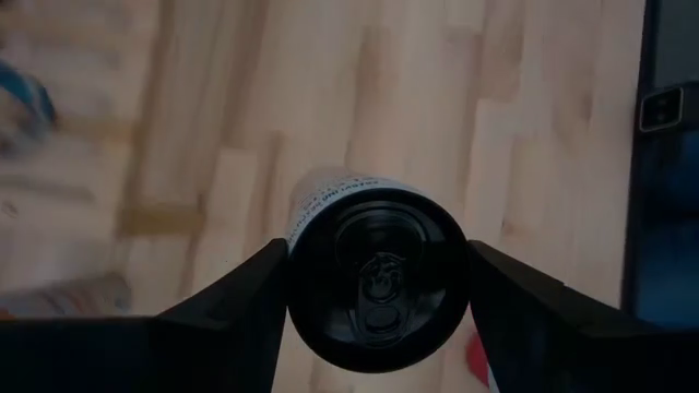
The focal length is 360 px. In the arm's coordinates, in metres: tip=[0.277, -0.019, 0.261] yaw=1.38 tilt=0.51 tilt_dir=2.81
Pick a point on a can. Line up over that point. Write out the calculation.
Can: at (377, 289)
Where the gripper would land: (384, 261)
Offset right in the image: about -0.005 m
Offset up in the image: about -0.006 m
Image right, in the arm's axes = (cos(yaw), sin(yaw)) = (cos(1.38), sin(1.38)) = (0.190, 0.982)
Image up, in the arm's axes = (-sin(yaw), cos(yaw)) = (-0.982, 0.190)
Move = offset right * image right + offset up * image up = -0.005 * (0.190, 0.982) + (-0.006) * (-0.982, 0.190) = (0.005, -0.006) m
New position = tip + move = (0.277, -0.019) + (0.005, -0.006) = (0.282, -0.025) m
Length of the move = sqrt(0.005^2 + (-0.006)^2) = 0.008 m
Already lined up (within 0.02 m)? 0.008 < 0.02, so yes
